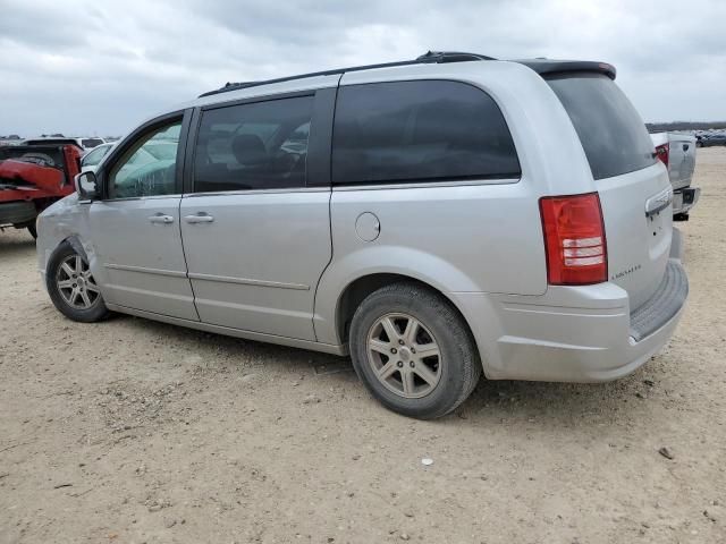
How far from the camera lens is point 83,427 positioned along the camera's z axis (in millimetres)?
3314

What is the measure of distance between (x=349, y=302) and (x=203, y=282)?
3.58 feet

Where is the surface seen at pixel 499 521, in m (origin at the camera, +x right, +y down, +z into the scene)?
(0.54, 0.99, 2.40)

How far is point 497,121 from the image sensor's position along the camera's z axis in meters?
2.77

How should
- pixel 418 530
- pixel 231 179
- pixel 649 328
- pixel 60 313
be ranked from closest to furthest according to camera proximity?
pixel 418 530 < pixel 649 328 < pixel 231 179 < pixel 60 313

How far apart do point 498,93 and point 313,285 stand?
4.64ft

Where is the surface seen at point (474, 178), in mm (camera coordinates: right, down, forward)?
(518, -434, 2803)

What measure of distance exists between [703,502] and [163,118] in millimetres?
3867

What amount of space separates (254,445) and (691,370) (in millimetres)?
2642

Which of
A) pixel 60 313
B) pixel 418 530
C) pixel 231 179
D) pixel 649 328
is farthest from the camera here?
pixel 60 313

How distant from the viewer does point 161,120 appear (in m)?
4.26

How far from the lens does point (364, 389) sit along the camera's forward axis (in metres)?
3.65

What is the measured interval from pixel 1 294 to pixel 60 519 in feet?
16.0

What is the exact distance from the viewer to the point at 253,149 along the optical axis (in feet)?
11.9

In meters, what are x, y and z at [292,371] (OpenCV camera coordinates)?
(-0.46, 0.65, 3.96)

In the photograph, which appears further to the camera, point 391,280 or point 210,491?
point 391,280

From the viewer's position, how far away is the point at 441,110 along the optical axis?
2.94 m

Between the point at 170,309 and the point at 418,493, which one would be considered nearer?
the point at 418,493

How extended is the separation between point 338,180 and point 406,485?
1.57 m

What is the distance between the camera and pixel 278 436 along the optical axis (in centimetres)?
313

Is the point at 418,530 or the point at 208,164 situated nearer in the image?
the point at 418,530

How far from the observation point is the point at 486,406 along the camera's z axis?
335 cm

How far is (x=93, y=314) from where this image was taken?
505 cm
